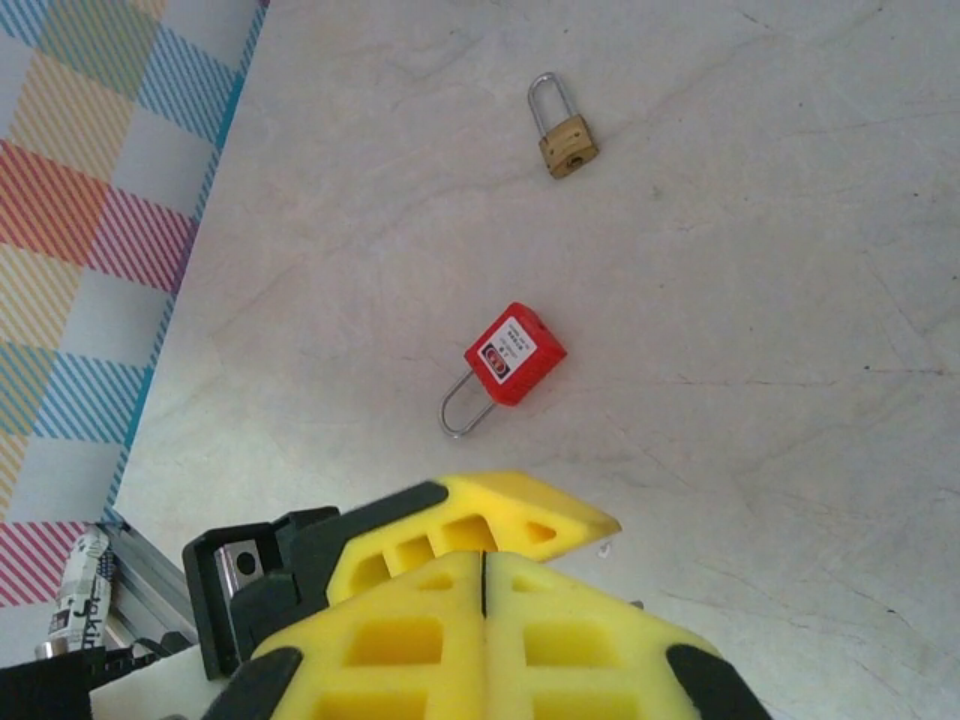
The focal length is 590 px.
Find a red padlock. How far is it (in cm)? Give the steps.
Pixel: (518, 351)
Opposite edges: (467, 350), (518, 401)
Apparent size = sqrt((518 - 467)**2 + (401 - 350)**2) = 72 px
Physical size ~ 4.2 cm
Distance = focal length * physical size / apparent size = 590 * 4.2 / 72 = 34.4 cm
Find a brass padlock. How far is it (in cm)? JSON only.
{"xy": [567, 146], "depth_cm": 34.0}
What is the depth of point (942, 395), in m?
0.226
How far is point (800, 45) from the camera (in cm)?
28.6
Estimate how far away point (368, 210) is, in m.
0.454
